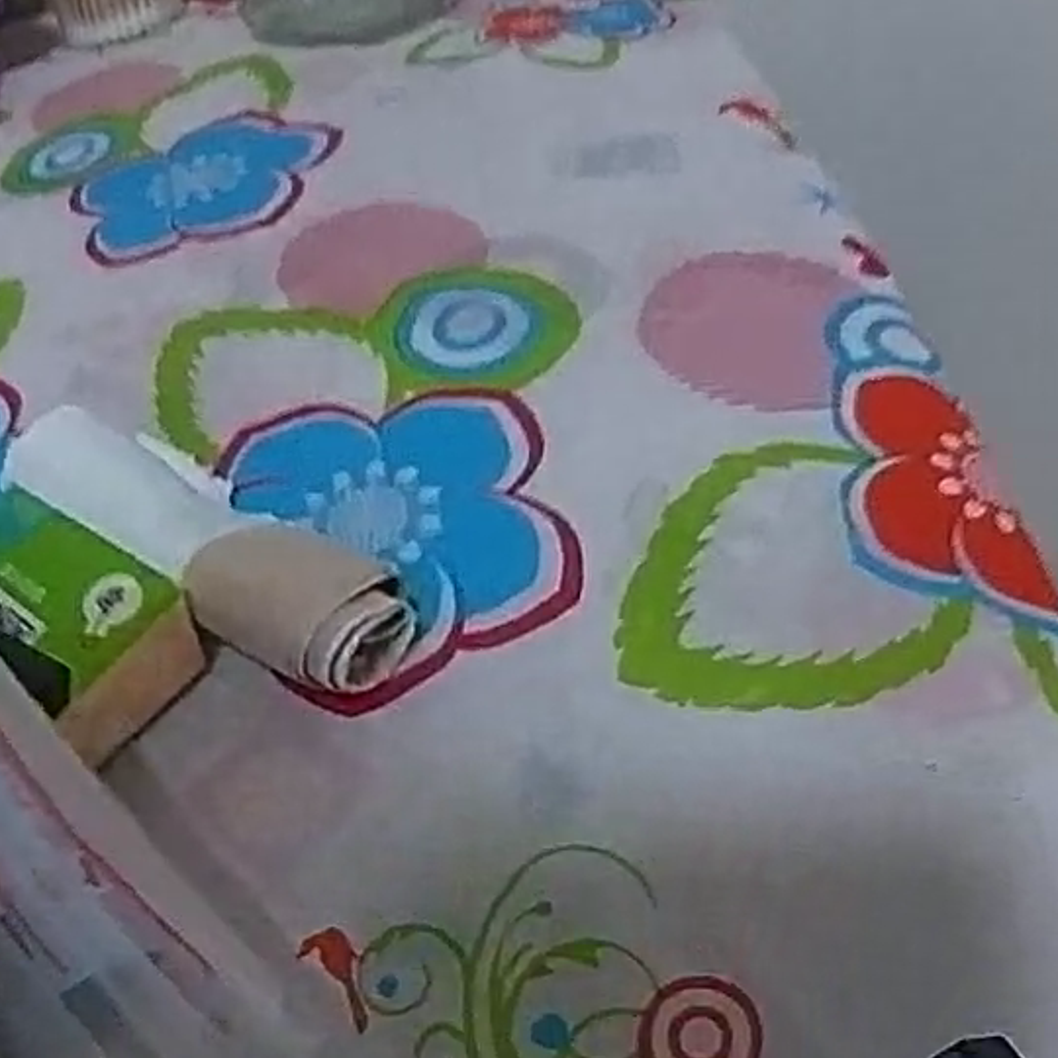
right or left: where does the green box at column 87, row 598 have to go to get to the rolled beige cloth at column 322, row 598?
right
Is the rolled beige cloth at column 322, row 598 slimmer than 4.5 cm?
yes
